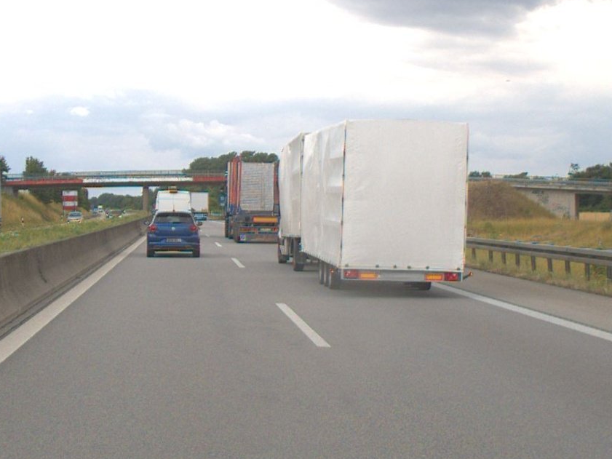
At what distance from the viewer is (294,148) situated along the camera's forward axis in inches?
1183

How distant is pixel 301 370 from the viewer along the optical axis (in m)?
11.1

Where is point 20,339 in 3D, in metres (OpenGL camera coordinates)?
(-3.31, -1.21, -13.40)

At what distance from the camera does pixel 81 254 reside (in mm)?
28399

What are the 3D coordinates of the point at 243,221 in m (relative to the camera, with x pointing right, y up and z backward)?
(-2.85, 0.36, -53.04)

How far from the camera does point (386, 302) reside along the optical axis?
19.4 m

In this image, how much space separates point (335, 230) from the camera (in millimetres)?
22246

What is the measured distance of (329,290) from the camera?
2200 cm

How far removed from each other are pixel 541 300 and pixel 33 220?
1352 cm

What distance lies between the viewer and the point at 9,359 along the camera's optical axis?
38.4ft

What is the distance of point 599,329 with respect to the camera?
1541 cm

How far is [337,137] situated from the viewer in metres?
22.0

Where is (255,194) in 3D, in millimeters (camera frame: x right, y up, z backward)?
(-2723, 1788, -62598)
